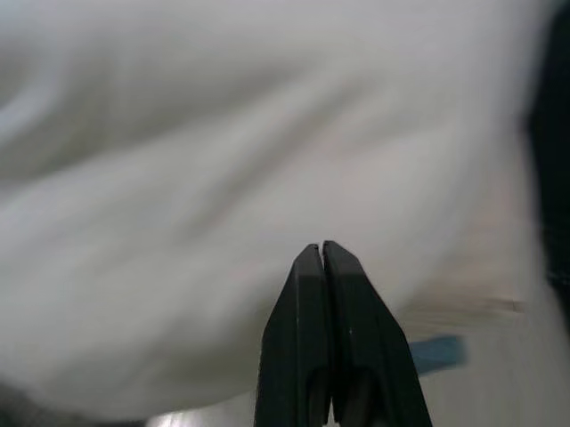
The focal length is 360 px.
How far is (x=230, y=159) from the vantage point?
0.117 meters

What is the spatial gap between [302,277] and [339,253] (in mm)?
15

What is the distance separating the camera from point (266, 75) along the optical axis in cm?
11.6

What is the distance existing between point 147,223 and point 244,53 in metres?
0.063

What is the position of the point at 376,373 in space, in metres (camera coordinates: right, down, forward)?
(0.017, 0.030, 0.065)

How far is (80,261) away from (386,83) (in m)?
0.122

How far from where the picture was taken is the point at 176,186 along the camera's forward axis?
0.387 ft

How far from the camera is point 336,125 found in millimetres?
124

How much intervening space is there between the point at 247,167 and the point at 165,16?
0.162 ft

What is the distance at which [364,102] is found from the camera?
0.412ft

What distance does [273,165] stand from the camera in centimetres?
12.1

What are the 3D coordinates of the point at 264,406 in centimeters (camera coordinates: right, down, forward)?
(-0.3, 3.4, 6.2)

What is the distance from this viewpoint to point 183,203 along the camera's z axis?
119 mm

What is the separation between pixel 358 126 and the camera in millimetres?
125

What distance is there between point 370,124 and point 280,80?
0.034m

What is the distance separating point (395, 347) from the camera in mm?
69

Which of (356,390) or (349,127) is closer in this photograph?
(356,390)

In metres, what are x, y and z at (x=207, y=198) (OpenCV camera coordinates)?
(-0.024, -0.003, 0.119)

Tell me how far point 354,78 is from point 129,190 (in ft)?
0.280

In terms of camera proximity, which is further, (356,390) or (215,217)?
(215,217)

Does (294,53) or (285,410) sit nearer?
(285,410)
